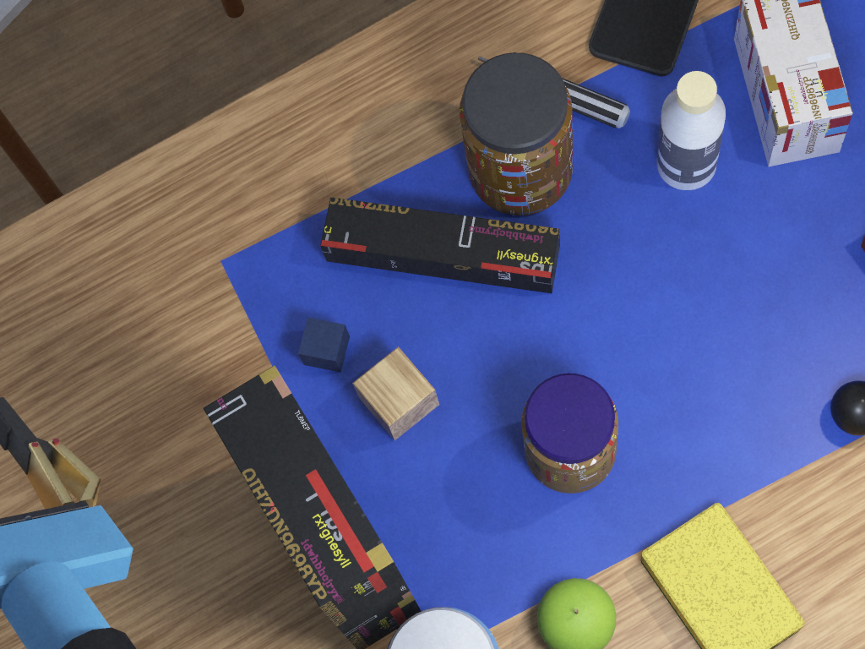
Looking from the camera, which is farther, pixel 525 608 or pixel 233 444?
pixel 525 608

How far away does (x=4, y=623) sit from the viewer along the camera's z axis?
1.402m

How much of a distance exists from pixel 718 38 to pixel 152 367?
0.552 metres

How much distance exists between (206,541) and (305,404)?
135 millimetres

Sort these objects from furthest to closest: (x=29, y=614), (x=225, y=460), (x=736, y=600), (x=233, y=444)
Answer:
(x=225, y=460)
(x=736, y=600)
(x=233, y=444)
(x=29, y=614)

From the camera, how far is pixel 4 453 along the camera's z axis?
56.94 inches

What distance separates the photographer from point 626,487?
4.578ft

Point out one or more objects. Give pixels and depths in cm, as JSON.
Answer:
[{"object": "box", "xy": [441, 245], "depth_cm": 142.9}, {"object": "bottle", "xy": [691, 132], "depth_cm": 136.8}]

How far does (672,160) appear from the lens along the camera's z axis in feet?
4.666

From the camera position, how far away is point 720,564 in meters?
1.341

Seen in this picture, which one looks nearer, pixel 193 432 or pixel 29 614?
pixel 29 614

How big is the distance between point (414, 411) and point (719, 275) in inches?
10.81

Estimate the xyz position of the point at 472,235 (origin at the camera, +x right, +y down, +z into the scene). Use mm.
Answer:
(32, -72, 1429)

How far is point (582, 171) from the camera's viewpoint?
1.481 m

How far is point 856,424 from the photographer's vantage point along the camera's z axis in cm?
136.1

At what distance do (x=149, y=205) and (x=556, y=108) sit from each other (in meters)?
0.373

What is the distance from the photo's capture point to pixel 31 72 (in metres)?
2.557

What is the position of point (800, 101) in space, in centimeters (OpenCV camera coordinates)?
(29.0, -17.6, 140.0)
